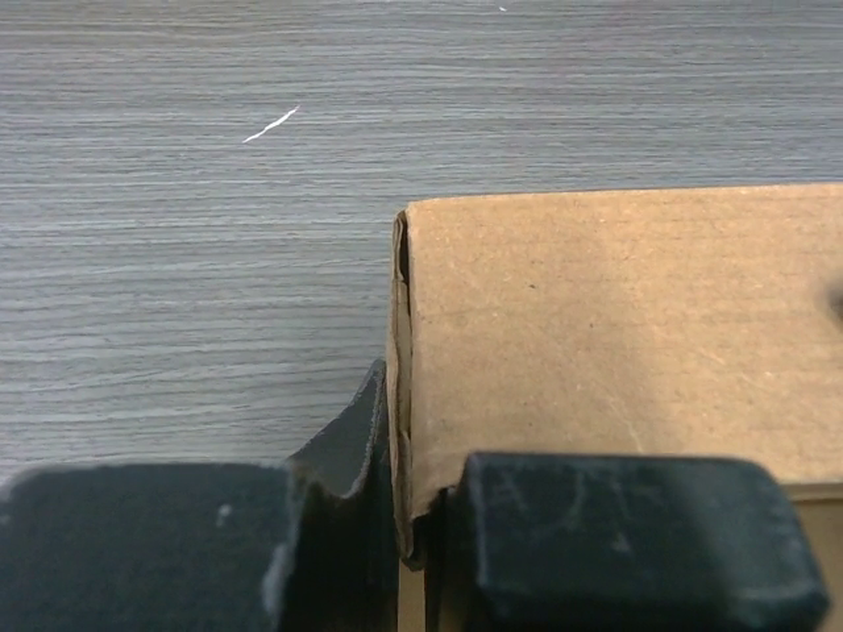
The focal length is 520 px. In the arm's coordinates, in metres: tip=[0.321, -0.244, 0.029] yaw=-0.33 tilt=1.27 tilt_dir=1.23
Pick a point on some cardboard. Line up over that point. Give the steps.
Cardboard: pixel (613, 321)
Spot straight below the gripper: (411, 382)
Gap right in the image: about 0.026 m
Gap up in the image: about -0.014 m (measured in the arm's xy plane; from this camera angle, the point appears above the landing spot)
Image right, in the arm's axes = (cos(yaw), sin(yaw)) = (cos(-0.33), sin(-0.33)) = (0.946, -0.324)
Image up, in the arm's axes = (-sin(yaw), cos(yaw)) = (0.324, 0.946)
Move = gap right * image right + gap up * image up = 0.026 * (0.946, -0.324) + (-0.014) * (0.324, 0.946) = (0.020, -0.022) m
Target = tip + move = (0.321, -0.244) + (0.020, -0.022) = (0.341, -0.266) m
Length of the move = sqrt(0.020^2 + (-0.022)^2) = 0.030 m
Lined up to begin with (within 0.02 m)? 0.030 >= 0.02, so no
